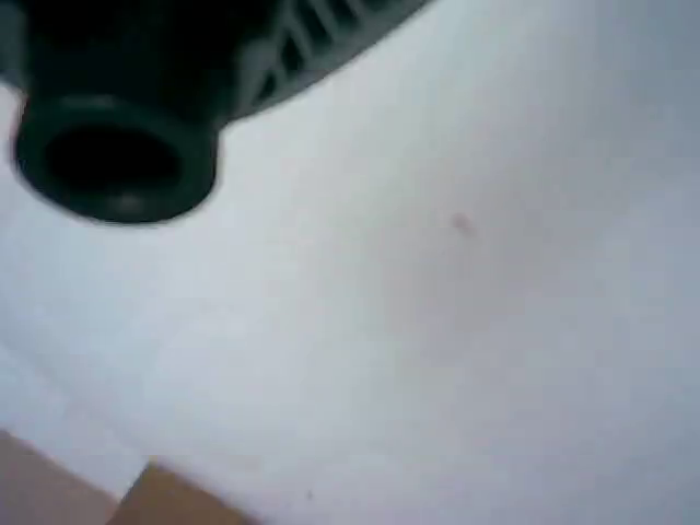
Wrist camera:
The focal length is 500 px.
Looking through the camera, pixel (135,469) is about 10.6 inches away.
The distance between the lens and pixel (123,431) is 10.8 inches.
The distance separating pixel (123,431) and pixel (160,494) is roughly 1.6 inches.
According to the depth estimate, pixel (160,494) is 10.5 inches from the camera.
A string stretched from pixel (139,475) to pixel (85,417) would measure 1.7 inches.
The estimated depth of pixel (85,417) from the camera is 10.8 inches.
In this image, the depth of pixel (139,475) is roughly 10.5 inches.
